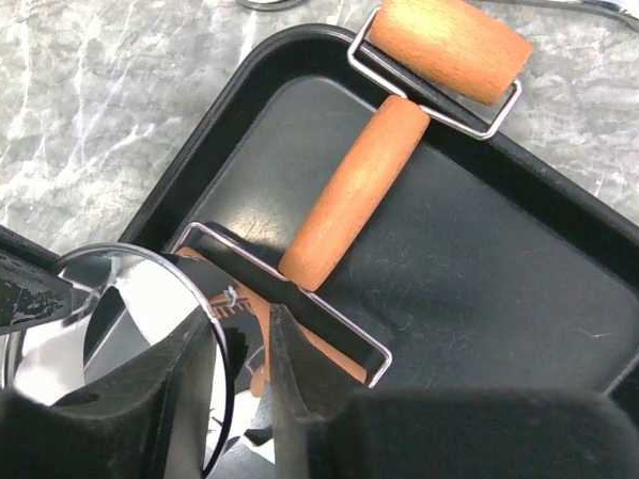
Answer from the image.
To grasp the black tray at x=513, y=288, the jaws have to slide right.
